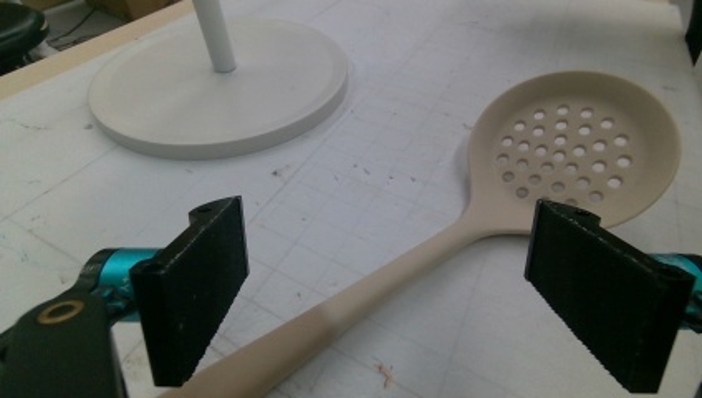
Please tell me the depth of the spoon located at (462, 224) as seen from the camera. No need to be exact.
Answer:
20 cm
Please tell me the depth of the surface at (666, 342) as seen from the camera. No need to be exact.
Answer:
6 cm
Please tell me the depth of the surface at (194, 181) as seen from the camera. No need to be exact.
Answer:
23 cm
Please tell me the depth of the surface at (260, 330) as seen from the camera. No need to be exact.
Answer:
17 cm
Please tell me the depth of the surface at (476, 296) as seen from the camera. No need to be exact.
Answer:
18 cm
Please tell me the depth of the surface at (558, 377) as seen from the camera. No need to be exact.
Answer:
16 cm
